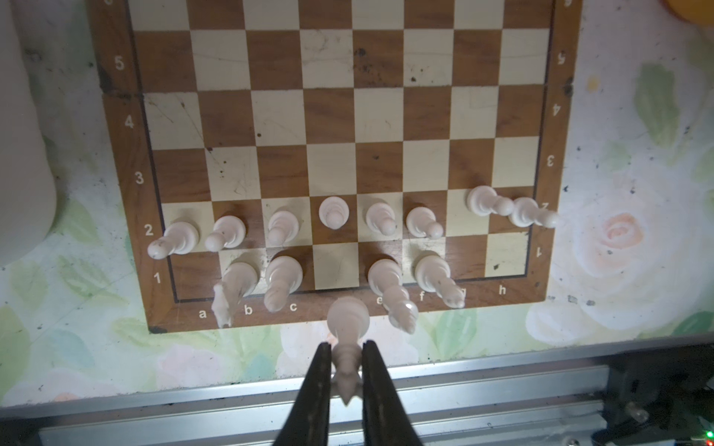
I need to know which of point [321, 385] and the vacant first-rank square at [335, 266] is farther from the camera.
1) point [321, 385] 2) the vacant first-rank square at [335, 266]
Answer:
2)
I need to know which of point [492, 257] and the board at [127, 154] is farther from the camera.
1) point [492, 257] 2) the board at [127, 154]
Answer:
1)
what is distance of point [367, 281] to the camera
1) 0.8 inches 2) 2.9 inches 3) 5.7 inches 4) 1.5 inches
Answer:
3)
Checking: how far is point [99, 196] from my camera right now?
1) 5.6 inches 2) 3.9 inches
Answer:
1)
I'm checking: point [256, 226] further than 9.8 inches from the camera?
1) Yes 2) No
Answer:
2)
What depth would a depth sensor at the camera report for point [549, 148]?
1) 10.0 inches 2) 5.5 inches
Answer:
2)
